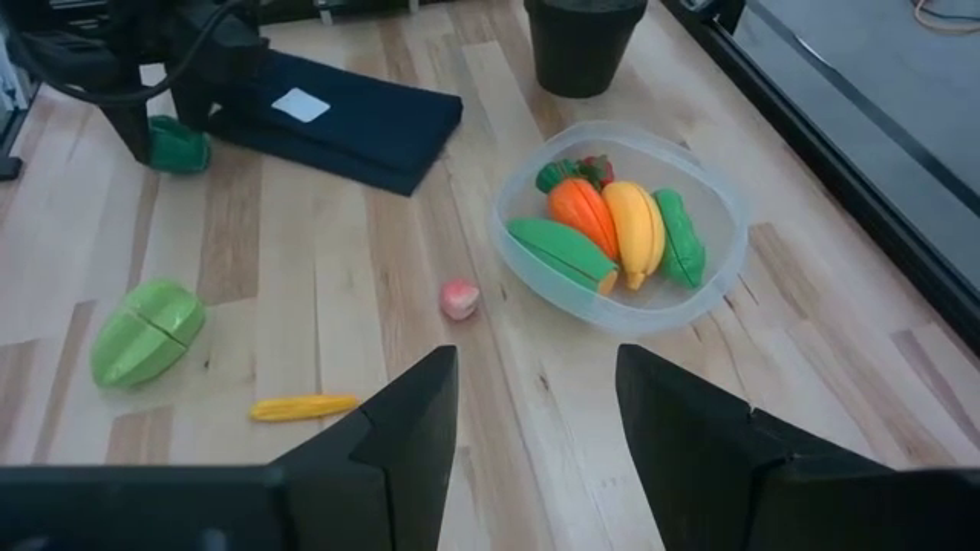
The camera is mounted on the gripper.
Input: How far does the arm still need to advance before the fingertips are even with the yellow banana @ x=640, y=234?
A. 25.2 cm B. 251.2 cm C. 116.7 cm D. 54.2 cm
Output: A. 25.2 cm
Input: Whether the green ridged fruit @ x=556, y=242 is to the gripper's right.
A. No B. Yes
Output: B. Yes
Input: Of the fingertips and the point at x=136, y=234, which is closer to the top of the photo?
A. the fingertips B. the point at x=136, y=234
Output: B. the point at x=136, y=234
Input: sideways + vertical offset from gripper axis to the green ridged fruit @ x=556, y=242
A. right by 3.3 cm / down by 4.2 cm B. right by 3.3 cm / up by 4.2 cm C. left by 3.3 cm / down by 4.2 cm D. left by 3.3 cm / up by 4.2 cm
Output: A. right by 3.3 cm / down by 4.2 cm
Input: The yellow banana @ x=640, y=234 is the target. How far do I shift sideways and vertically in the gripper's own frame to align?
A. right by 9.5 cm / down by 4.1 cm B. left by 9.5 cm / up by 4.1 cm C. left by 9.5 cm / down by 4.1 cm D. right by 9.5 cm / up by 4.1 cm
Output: A. right by 9.5 cm / down by 4.1 cm
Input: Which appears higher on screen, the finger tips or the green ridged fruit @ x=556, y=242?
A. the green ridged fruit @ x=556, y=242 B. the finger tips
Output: A. the green ridged fruit @ x=556, y=242
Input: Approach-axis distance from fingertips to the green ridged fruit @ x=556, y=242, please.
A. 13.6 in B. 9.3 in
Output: B. 9.3 in
